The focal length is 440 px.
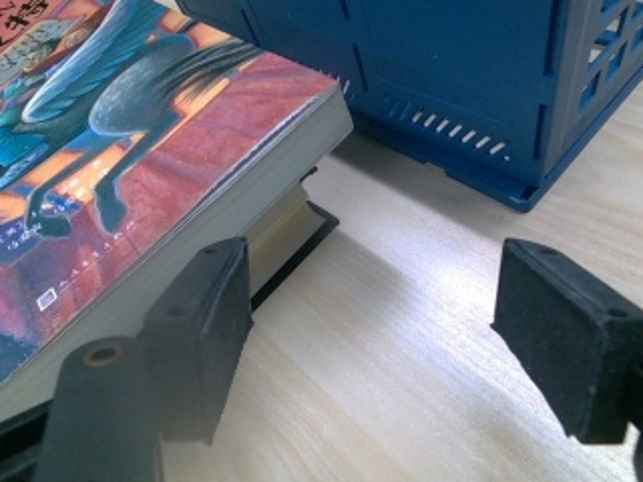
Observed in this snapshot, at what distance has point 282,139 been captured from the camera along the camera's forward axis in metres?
0.121

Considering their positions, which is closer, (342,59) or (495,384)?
(495,384)

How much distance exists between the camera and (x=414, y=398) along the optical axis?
142 millimetres

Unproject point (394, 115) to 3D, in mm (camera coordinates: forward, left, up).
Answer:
(195, -33, 56)

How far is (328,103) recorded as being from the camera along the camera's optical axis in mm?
125

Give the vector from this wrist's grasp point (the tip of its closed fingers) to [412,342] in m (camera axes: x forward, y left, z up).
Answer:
(0.040, -0.020, -0.029)

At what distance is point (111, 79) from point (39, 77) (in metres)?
0.048

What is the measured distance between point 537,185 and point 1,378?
175mm

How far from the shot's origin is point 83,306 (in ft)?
0.359

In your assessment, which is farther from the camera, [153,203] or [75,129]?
[75,129]

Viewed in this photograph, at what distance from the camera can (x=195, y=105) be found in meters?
0.141

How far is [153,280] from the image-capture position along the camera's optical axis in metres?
0.117

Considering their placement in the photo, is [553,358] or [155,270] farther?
[155,270]

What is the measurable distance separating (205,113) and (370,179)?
0.086 meters

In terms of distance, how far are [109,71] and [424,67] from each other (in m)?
0.123

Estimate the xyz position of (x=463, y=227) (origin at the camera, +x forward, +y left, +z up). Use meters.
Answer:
(0.171, -0.056, 0.005)

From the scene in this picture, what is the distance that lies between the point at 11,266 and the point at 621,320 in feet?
0.489

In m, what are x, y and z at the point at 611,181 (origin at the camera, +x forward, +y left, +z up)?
(0.162, -0.110, 0.023)

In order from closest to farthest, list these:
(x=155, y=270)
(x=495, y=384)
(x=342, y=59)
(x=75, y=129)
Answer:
(x=155, y=270) → (x=495, y=384) → (x=75, y=129) → (x=342, y=59)

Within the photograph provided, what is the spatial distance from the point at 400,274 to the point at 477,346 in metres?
0.039

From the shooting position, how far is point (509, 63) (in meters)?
0.130

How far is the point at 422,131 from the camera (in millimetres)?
188

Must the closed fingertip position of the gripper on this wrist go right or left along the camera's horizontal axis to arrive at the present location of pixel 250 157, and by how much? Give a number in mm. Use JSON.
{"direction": "left", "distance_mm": 31}

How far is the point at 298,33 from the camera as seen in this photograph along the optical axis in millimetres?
203

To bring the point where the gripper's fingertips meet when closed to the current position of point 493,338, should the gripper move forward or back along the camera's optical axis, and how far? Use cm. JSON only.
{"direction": "forward", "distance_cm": 3.2}

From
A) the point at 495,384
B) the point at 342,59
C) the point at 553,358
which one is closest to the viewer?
the point at 553,358

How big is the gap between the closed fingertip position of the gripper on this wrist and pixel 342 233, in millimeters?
75
